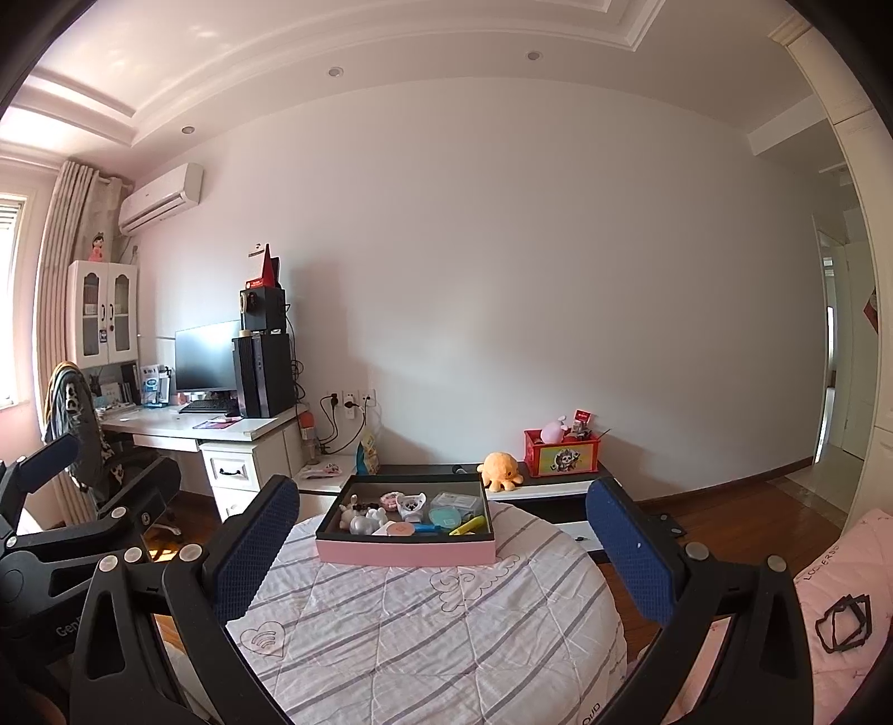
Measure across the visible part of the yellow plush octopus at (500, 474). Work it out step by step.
Actual size ≈ 17.5 cm
Edges: (491, 452), (507, 490)
Apparent size = √((507 − 491)² + (490 − 452)²) = 41 px
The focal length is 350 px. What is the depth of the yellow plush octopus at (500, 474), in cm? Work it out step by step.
Distance = focal length × actual size ÷ apparent size = 350 × 17.5 ÷ 41 = 149.4 cm
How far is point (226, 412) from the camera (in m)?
1.477
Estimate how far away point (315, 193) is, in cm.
157.8
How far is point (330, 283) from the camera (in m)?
1.629
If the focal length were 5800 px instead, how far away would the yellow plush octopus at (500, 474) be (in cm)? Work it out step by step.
Distance = focal length × actual size ÷ apparent size = 5800 × 17.5 ÷ 41 = 2475.6 cm
